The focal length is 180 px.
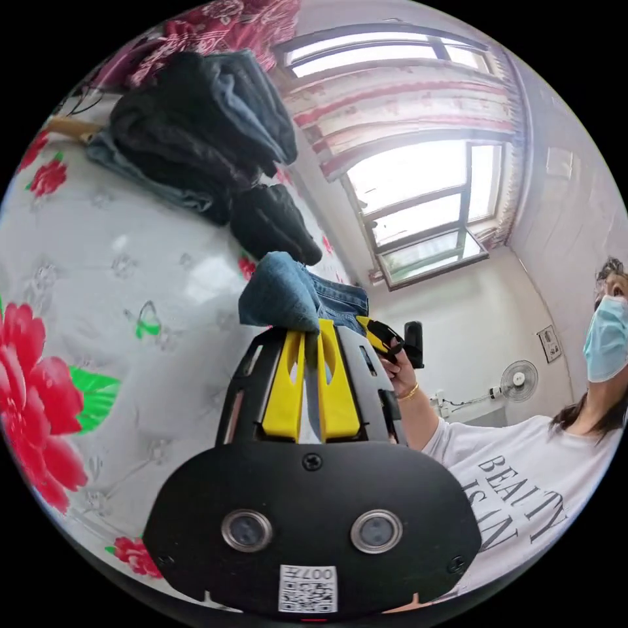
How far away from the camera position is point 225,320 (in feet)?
1.03

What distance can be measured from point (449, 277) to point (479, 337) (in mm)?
975

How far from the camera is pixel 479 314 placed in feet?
6.32

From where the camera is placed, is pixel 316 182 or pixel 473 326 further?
pixel 473 326

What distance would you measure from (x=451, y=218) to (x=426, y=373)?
2.23m

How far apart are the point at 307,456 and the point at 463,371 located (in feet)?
8.96

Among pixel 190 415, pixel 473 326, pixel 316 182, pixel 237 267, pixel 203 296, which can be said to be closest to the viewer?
pixel 190 415

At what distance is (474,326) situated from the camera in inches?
76.10

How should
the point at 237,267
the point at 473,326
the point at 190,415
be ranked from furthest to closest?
the point at 473,326, the point at 237,267, the point at 190,415

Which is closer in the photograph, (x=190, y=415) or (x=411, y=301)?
(x=190, y=415)

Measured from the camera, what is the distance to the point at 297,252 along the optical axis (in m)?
0.50

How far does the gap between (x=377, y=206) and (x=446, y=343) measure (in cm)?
199.8

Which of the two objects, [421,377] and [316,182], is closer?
[316,182]

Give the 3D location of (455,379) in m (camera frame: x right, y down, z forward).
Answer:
(1.819, 0.787, 1.904)

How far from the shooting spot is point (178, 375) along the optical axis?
19.6 cm

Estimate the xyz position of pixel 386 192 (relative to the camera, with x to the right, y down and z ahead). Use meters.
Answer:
(0.841, -1.503, 1.801)

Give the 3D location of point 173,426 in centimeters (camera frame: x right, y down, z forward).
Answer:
(-17.1, 12.9, 15.6)

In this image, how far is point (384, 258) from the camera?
8.713 ft

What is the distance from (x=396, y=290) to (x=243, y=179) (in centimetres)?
272.3

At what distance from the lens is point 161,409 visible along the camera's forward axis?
0.505 feet

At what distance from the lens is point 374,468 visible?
44 millimetres

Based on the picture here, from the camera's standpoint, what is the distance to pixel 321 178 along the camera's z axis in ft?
4.51

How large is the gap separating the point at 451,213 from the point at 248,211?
2869 mm
